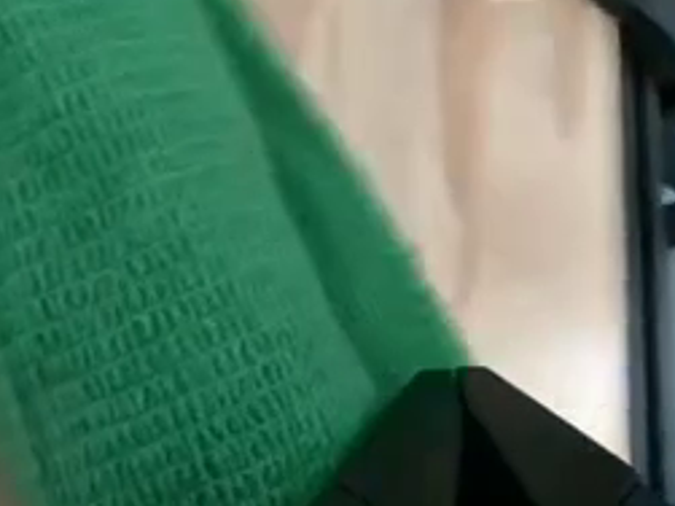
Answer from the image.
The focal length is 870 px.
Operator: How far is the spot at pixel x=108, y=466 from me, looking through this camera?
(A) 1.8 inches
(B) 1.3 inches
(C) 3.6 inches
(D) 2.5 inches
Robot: (C)
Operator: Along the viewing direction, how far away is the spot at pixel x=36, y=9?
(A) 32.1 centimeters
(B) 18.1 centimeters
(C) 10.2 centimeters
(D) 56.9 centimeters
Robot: (C)
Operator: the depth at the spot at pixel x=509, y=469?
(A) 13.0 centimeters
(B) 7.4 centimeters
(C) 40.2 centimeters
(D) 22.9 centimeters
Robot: (B)
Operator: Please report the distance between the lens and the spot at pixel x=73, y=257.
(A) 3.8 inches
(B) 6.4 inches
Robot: (A)
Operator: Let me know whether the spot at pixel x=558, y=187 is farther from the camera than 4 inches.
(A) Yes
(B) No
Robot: (A)
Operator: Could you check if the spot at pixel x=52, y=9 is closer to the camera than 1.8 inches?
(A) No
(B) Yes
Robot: (A)
